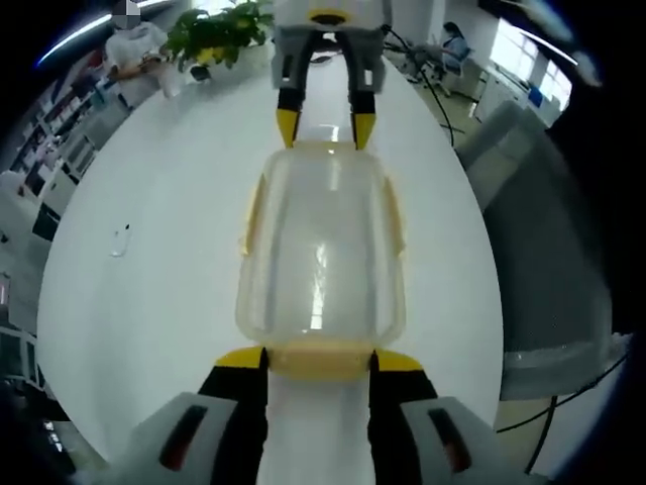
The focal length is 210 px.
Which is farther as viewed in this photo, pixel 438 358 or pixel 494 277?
pixel 494 277

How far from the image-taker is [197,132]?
0.357 m

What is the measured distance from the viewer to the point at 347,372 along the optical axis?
0.350 ft

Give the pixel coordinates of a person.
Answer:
[136, 40]

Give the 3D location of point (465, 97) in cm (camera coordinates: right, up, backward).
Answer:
(242.3, 254.2, -219.8)

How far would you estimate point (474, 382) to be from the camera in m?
0.165

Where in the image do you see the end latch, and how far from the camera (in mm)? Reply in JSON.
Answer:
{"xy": [318, 361], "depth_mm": 107}

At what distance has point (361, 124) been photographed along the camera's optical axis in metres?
0.168

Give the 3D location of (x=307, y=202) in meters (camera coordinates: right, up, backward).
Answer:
(-0.013, 0.050, -0.216)

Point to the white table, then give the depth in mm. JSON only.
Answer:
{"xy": [162, 253], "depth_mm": 241}

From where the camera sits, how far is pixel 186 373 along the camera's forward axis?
179mm

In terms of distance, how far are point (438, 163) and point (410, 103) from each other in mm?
227

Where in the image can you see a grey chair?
(545, 253)

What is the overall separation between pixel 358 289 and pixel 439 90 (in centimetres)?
376.3

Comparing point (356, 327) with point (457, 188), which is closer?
point (356, 327)

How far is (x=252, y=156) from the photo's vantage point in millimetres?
306

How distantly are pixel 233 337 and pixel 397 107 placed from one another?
1.708 ft

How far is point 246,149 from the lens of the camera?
0.315 m

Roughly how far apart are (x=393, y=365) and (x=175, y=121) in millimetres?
670

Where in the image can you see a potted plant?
(217, 36)

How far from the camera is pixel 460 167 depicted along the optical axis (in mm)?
299

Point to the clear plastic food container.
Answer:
[321,243]
